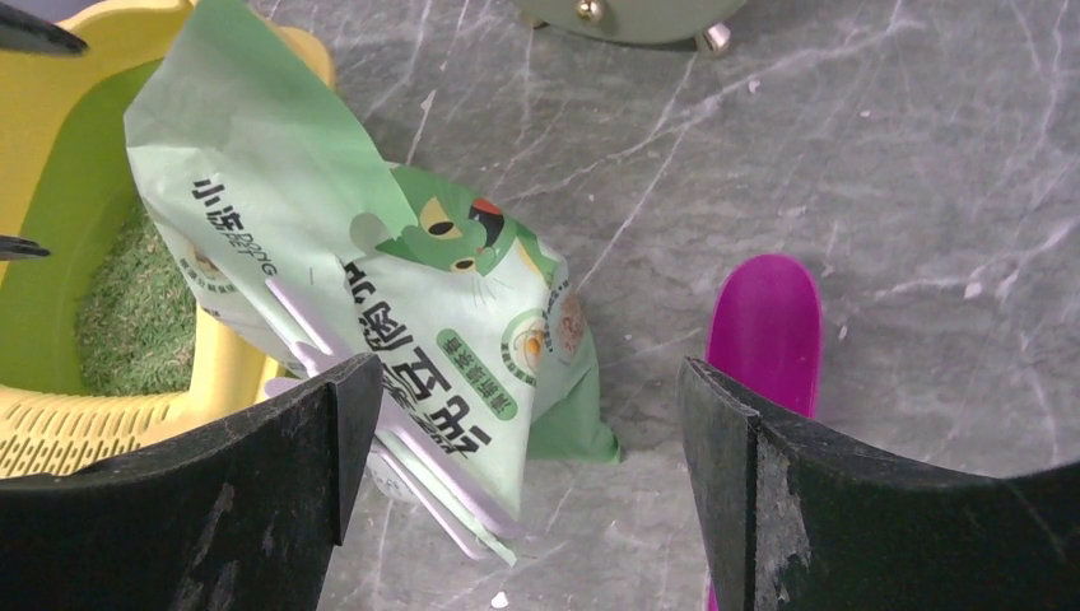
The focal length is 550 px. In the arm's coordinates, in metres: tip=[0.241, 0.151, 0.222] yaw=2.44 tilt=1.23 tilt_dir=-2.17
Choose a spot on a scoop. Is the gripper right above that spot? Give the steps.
Scoop: pixel (763, 349)
Going straight down, the gripper lands at: (631, 446)
Offset right in the picture ≈ 0.080 m
Offset up in the picture ≈ 0.047 m
Picture right, in the arm's axes = (cos(yaw), sin(yaw)) = (cos(2.44), sin(2.44)) = (-0.764, 0.645)
Picture up, in the arm's axes = (-sin(yaw), cos(yaw)) = (-0.645, -0.764)
Move = offset right · picture right + offset up · picture up = 0.080 · (-0.764, 0.645) + 0.047 · (-0.645, -0.764) = (-0.091, 0.016) m
New position = tip + move = (0.241, 0.151) + (-0.091, 0.016) = (0.150, 0.167) m
Length of the move = √((-0.091)² + 0.016²) = 0.092 m
Lined up (within 0.02 m)? 0.092 ≥ 0.02, so no
